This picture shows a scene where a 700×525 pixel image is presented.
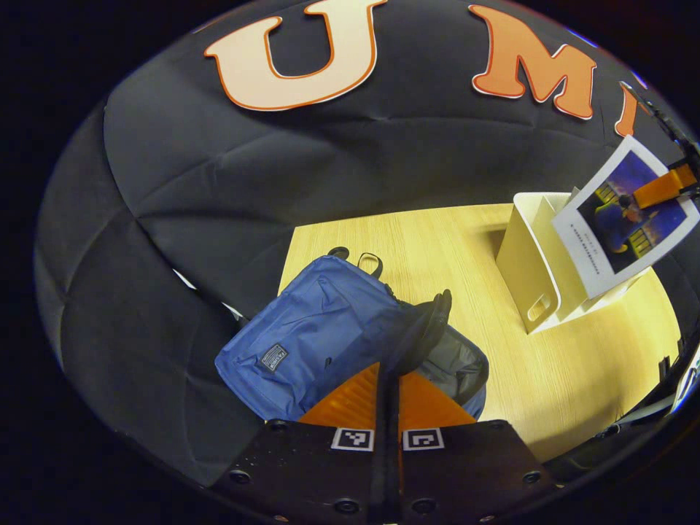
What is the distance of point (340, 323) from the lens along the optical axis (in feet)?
1.170

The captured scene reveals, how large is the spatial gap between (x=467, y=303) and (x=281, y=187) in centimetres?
52.7

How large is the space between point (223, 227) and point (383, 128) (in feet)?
1.625

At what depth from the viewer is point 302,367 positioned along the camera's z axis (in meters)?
0.313

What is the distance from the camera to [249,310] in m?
0.833

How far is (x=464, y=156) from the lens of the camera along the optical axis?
1.440ft

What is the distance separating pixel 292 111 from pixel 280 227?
0.401 metres

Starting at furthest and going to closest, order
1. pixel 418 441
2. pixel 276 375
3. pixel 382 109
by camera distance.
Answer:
pixel 382 109 → pixel 276 375 → pixel 418 441

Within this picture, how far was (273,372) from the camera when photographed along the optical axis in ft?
1.001

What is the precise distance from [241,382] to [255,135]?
51.4cm

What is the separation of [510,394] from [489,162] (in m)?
0.580

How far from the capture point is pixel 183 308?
0.526 metres

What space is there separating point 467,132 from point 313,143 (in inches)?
12.83

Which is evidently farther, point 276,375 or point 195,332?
point 195,332

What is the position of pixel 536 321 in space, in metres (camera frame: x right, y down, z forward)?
(0.337, 0.123, 0.315)

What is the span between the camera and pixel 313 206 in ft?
2.055

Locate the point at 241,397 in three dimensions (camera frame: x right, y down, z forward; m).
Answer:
(-0.172, 0.224, 0.269)

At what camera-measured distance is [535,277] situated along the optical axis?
0.315 m

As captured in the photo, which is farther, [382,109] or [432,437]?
[382,109]

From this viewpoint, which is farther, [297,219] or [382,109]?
[297,219]

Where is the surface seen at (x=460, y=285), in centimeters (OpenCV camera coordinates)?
(23.8, 5.7, 46.3)

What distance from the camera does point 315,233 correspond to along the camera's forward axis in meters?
0.686

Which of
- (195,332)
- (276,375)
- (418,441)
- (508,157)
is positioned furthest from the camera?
(195,332)
